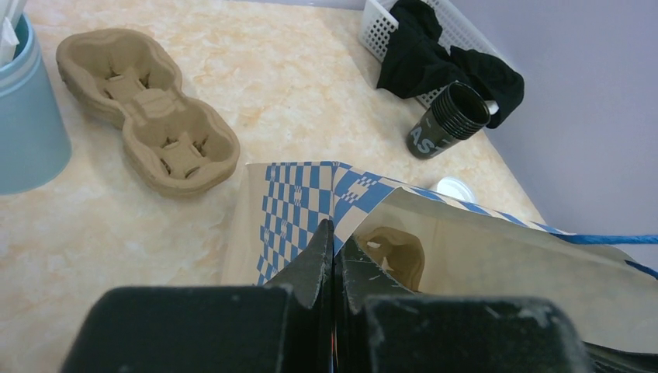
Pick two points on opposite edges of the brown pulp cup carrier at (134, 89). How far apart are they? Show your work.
Physical size ≈ 22.0 cm
Opposite edges: (86, 32), (213, 185)
Size in the image = sqrt((213 - 86)^2 + (185 - 32)^2) = 199 px
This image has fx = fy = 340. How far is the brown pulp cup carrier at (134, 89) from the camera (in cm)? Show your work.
Distance from the camera = focal length * physical size / size in the image = 340 * 22.0 / 199 = 37.6 cm
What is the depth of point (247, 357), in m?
0.029
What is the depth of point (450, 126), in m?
0.536
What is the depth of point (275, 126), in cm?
51.3
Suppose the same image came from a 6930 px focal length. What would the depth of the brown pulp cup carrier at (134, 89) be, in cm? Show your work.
Distance from the camera = focal length * physical size / size in the image = 6930 * 22.0 / 199 = 766.1 cm
